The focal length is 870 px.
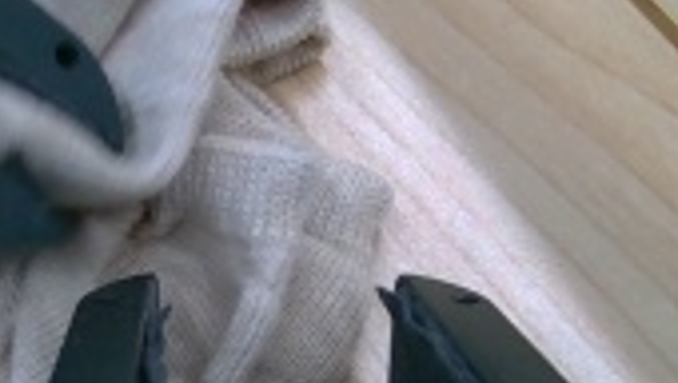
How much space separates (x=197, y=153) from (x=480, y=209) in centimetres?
4.8

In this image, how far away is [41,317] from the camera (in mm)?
95

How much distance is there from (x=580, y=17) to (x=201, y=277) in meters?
0.08

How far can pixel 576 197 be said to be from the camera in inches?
5.29

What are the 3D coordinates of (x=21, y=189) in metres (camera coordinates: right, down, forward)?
(-0.032, 0.000, 0.086)

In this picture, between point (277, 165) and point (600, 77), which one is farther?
point (600, 77)

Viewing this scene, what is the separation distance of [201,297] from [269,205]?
0.53 inches

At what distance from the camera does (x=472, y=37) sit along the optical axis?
0.15 metres

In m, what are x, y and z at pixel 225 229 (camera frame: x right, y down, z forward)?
(-0.013, 0.004, 0.101)

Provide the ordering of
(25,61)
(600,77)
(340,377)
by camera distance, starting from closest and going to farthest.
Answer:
(25,61), (340,377), (600,77)

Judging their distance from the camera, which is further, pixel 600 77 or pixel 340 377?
pixel 600 77

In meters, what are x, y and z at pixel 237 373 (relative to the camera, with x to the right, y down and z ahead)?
(-0.011, 0.020, 0.094)

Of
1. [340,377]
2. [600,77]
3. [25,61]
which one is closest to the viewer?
[25,61]

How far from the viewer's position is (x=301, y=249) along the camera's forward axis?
10.2cm

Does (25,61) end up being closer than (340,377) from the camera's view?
Yes

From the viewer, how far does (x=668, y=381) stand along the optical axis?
0.12 metres

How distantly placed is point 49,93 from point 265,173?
0.03 m

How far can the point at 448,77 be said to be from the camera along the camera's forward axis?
0.14 m

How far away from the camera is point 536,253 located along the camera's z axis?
128 millimetres

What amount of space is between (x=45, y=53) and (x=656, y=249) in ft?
0.29

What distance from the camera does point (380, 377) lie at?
10.6cm

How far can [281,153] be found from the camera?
0.10 metres
